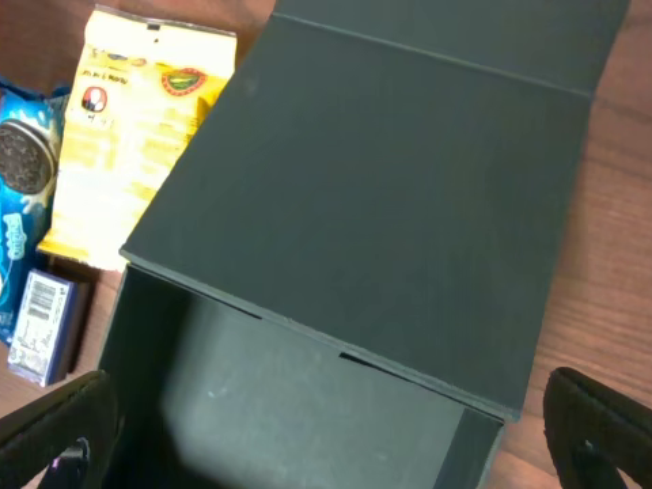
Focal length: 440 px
tool tip to the small box at [53, 296] ... 0.280 metres
Image up/down needed from the tool axis for the yellow foil snack packet at [156, 63] ... up
remaining stroke from the fingertips to the yellow foil snack packet at [156, 63] ... 0.229 metres
the yellow foil snack packet at [156, 63] left or right of hand ... left
